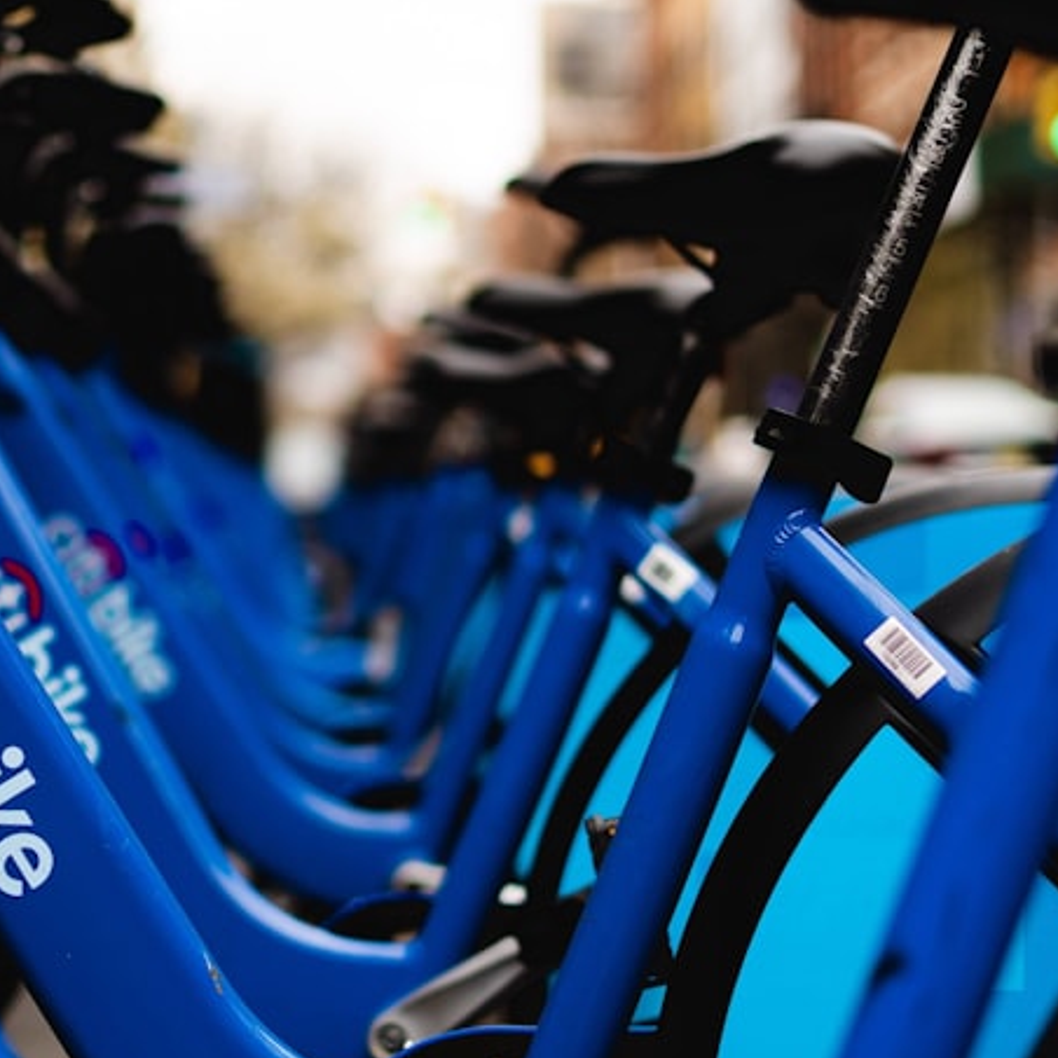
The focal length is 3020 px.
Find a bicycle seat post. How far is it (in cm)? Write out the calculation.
Location: (890, 265)
Edge pixels: (820, 457), (979, 31)
Size in pixels = sqrt((979 - 820)^2 + (457 - 31)^2) = 455 px
Real size ≈ 22.6 cm
Distance from the camera = focal length * real size / size in pixels = 3020 * 22.6 / 455 = 150.0 cm
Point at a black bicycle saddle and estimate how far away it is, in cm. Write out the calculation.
Location: (743, 207)
Edge pixels: (513, 188), (878, 207)
Size in pixels = sqrt((878 - 513)^2 + (207 - 188)^2) = 365 px
Real size ≈ 21.9 cm
Distance from the camera = focal length * real size / size in pixels = 3020 * 21.9 / 365 = 181.2 cm
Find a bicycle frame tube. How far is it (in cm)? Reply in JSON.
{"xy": [31, 787], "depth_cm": 156.9}
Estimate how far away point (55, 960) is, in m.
1.574
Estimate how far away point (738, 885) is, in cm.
160.9
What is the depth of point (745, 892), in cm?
160.9
